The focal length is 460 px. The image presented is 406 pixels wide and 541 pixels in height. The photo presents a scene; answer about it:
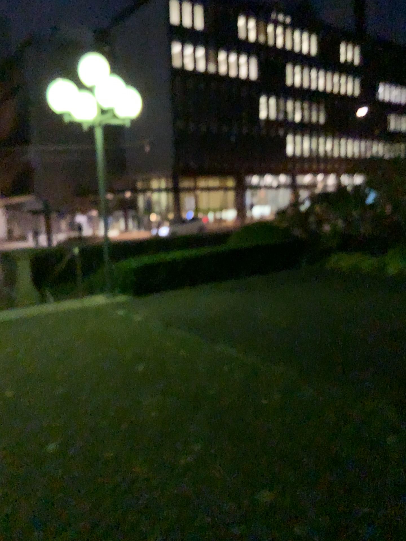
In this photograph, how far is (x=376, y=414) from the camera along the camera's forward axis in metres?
3.25

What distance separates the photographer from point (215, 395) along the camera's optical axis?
3.80 m

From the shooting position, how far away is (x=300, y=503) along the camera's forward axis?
7.82ft

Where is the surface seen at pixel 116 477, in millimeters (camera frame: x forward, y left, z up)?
(2695, 504, -1251)

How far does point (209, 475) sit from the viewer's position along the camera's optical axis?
266 cm

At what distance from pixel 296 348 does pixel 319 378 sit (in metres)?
0.84

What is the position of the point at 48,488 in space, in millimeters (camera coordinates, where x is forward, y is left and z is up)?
(2633, 880, -1283)

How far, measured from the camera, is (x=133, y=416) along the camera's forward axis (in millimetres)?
3467

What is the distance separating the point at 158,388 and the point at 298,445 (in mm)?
1450

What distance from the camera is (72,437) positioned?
319cm

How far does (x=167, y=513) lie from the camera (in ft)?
7.73

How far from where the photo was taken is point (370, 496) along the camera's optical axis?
2422 mm

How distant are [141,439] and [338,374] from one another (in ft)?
6.39

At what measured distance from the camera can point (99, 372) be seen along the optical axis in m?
4.49

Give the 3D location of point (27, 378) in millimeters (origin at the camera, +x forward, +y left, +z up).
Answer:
(4387, 1668, -1087)
